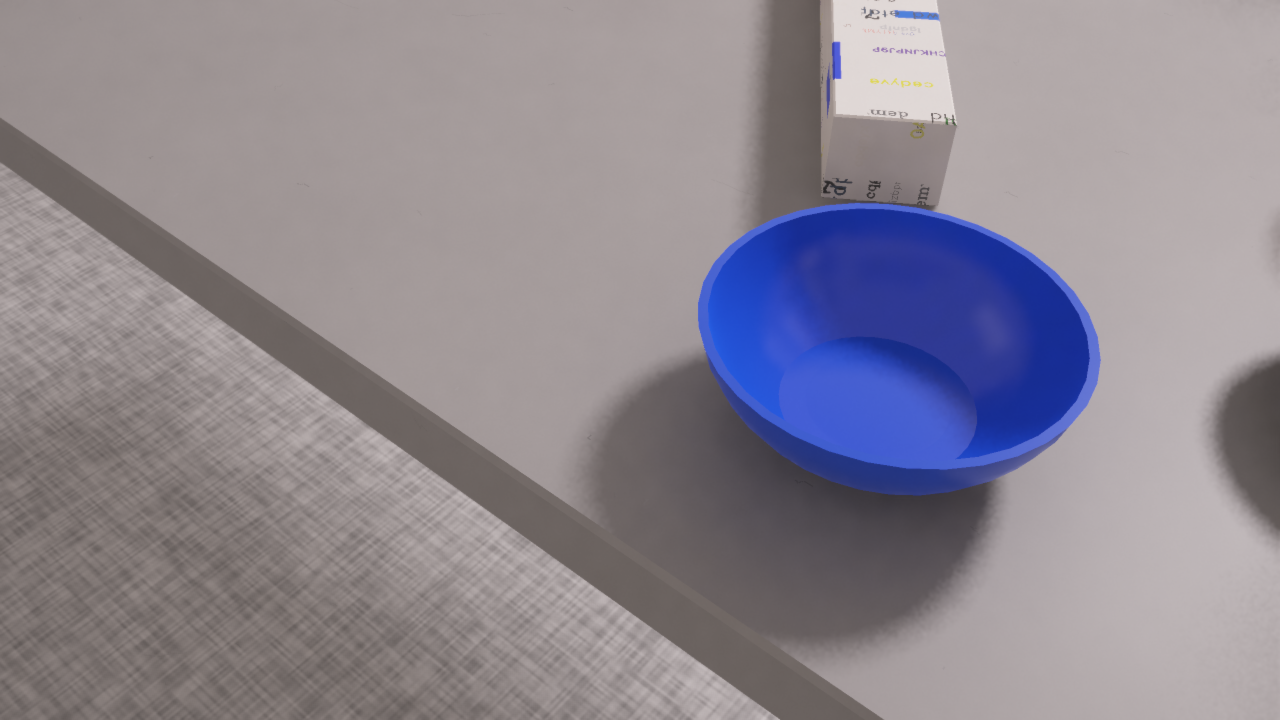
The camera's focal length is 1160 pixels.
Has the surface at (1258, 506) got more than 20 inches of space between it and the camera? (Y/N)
N
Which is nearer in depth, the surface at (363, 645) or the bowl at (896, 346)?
the bowl at (896, 346)
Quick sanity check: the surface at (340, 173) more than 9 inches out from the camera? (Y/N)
Y
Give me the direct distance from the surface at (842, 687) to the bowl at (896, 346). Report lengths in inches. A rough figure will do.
5 inches
